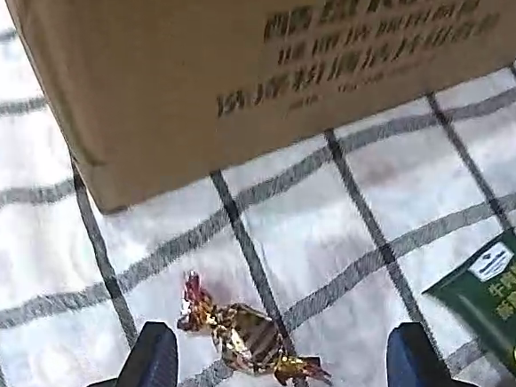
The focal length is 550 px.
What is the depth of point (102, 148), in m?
0.177
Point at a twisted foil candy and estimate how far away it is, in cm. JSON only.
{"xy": [250, 344], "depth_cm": 19.1}
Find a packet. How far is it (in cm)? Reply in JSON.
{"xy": [507, 296], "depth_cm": 20.7}
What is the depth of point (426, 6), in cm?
18.9
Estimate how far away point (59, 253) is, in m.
0.216
